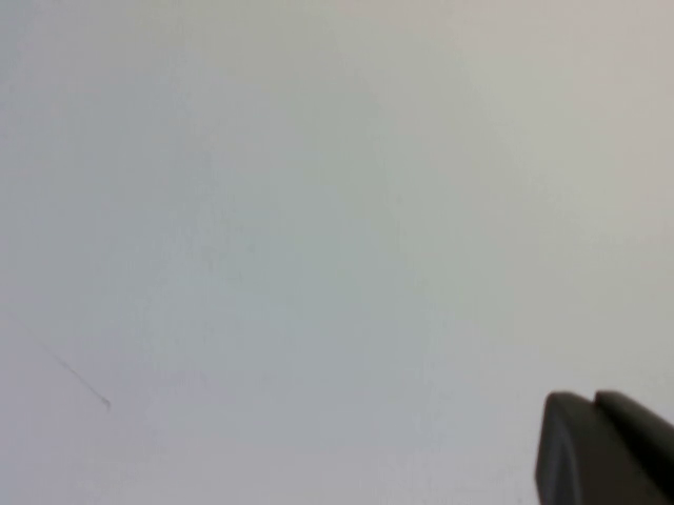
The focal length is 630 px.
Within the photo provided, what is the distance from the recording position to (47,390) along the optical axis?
1.829ft

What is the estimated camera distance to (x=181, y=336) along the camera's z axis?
0.554 m

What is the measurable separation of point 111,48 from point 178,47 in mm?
53

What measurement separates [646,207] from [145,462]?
47.2 cm

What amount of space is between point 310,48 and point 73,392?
355 millimetres

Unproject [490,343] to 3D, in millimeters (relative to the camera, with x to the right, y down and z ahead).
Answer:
(136, 71, 537)

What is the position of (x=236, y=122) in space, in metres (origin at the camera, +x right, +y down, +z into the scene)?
(-0.075, -0.112, 0.516)

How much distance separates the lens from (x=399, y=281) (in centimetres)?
53.1

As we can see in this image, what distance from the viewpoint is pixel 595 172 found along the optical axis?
508mm

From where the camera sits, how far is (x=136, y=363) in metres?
0.556

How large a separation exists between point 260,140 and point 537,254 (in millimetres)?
244

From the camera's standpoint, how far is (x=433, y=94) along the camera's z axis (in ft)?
1.651

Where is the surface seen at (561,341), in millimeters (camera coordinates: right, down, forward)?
(194, 68, 534)

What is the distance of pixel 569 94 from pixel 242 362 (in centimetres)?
34.6

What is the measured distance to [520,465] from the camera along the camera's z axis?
1.826 feet

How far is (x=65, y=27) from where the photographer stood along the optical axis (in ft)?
1.659

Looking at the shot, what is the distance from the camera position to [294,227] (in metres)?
0.532

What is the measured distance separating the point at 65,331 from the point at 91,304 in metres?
0.033
